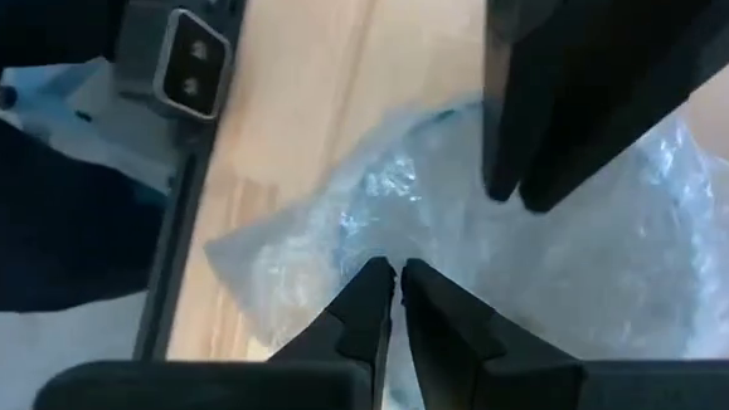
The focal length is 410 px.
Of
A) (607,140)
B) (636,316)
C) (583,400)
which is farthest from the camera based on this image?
(636,316)

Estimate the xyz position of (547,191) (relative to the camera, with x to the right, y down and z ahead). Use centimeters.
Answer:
(4.1, -0.3, 9.1)

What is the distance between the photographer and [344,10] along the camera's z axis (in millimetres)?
197

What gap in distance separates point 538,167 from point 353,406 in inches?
2.95

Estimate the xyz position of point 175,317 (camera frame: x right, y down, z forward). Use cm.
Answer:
(-9.7, 5.8, 20.8)

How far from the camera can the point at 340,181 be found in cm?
19.0

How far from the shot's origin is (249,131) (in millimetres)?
204

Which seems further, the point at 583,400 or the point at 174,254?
the point at 174,254

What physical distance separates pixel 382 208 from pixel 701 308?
0.443 ft

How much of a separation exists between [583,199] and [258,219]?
5.90 inches

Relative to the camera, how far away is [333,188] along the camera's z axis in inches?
7.55

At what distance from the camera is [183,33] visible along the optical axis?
17.3 cm

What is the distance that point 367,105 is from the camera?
0.640 ft

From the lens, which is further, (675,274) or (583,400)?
(675,274)

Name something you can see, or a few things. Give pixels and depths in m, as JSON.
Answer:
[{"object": "wrap", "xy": [382, 242], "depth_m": 0.168}]

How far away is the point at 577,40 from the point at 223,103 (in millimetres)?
173

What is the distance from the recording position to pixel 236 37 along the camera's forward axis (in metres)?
0.205

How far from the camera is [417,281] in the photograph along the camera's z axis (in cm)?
9.1
